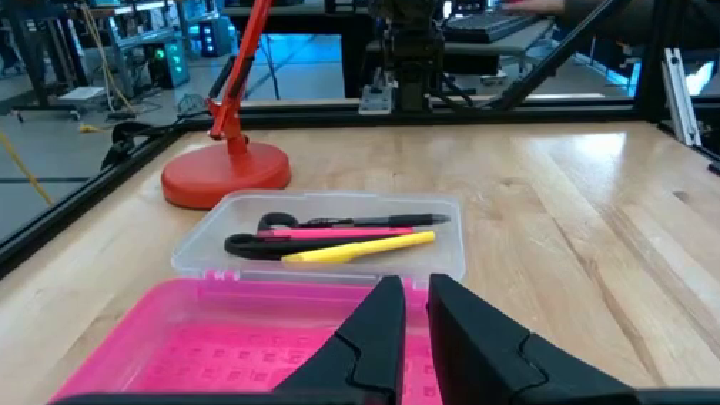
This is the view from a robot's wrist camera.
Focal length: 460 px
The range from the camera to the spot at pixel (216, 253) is 416 millimeters.
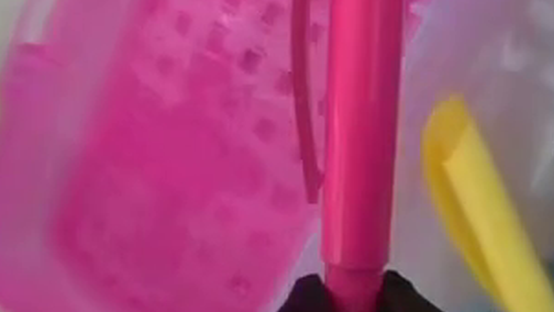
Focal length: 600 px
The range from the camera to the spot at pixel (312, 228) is 177 millimeters.
